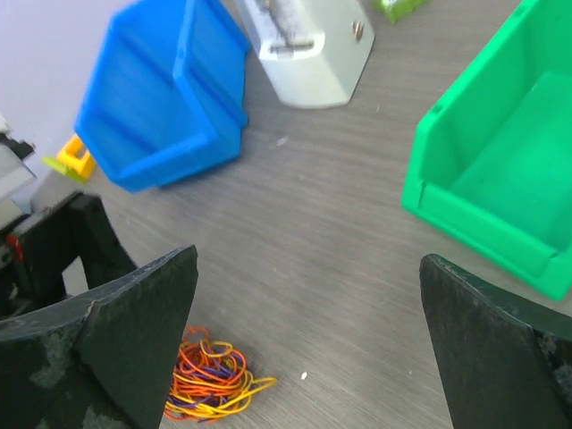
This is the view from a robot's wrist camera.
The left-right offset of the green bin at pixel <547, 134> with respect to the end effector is 0.18m right.
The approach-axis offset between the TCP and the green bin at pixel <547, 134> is 0.15m.
